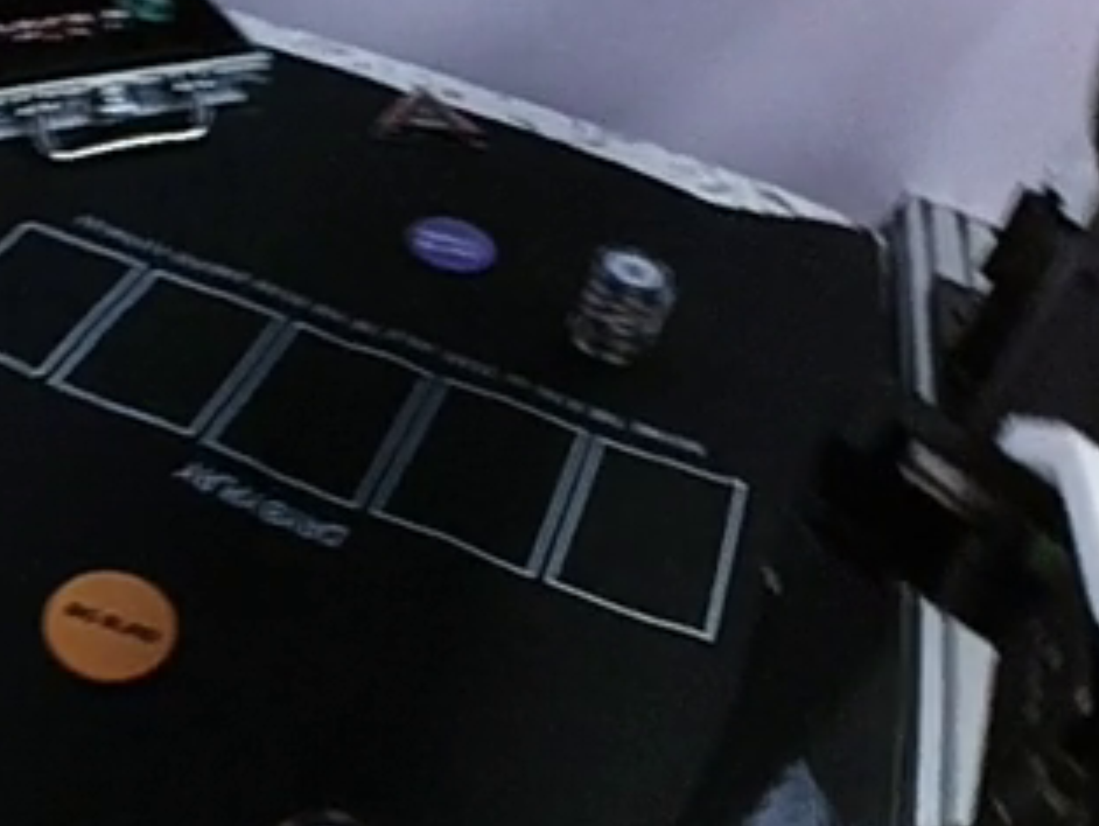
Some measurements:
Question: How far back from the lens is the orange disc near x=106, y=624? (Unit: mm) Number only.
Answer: 416

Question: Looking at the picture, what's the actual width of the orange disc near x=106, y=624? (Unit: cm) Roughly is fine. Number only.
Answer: 5

